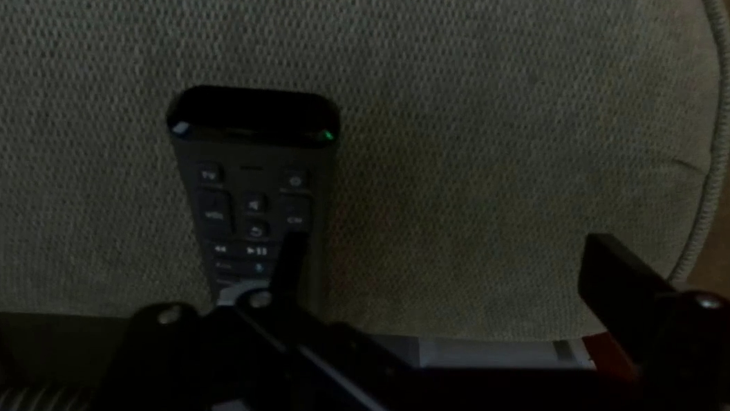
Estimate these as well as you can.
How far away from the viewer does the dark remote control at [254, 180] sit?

15.8 cm

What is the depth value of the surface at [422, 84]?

19.7 cm

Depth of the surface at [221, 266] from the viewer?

18.5 cm

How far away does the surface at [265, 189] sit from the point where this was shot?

16.1 cm

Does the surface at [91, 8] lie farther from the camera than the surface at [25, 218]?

No

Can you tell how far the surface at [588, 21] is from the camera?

20.4 cm

